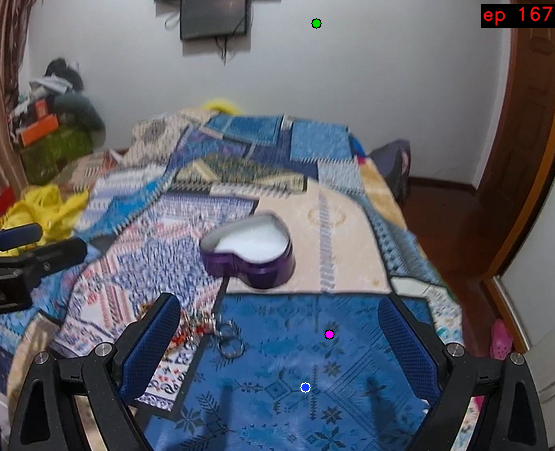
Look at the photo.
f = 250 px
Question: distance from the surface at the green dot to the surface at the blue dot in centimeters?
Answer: It's about 159.1 cm.

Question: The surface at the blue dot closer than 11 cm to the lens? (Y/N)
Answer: N.

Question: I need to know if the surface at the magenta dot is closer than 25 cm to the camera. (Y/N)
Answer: Y.

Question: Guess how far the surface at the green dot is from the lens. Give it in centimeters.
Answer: I'd say 108.7 cm.

